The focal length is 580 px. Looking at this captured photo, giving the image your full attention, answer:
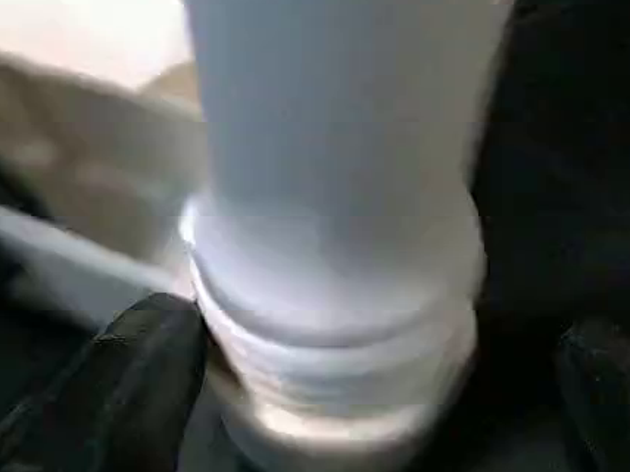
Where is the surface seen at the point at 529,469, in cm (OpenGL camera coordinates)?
(5.0, -5.5, -13.0)

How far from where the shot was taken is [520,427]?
13.7cm

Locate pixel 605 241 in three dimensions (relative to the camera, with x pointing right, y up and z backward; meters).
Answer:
(0.091, -0.002, -0.177)

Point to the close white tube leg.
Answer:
(336, 133)

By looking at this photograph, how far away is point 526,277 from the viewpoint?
168 mm

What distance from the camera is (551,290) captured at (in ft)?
0.54

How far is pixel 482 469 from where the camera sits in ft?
0.43

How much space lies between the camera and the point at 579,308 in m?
0.16

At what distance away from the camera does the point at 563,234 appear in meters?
0.18

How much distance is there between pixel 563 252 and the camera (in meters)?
0.17

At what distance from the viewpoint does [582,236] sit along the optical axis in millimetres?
179
